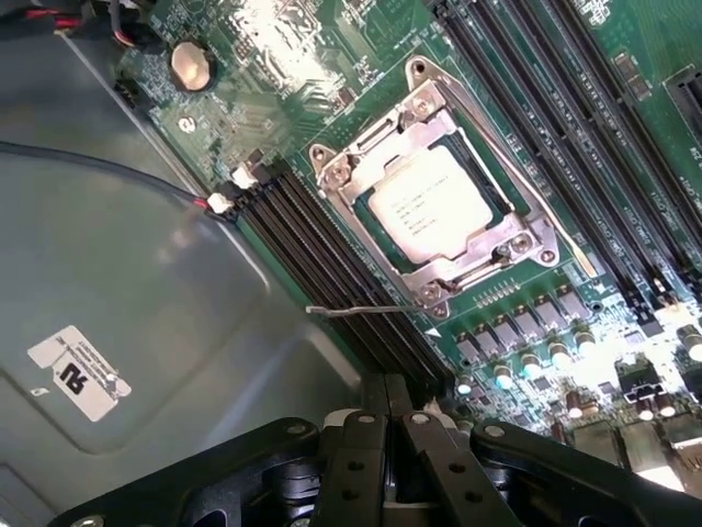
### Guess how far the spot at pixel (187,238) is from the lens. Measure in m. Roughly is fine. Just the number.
0.20

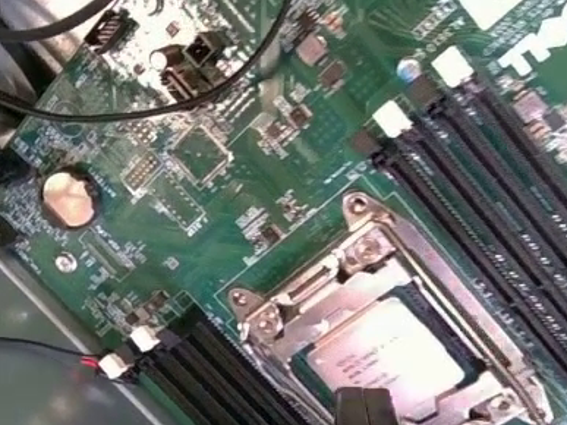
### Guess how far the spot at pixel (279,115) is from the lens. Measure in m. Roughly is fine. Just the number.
0.18

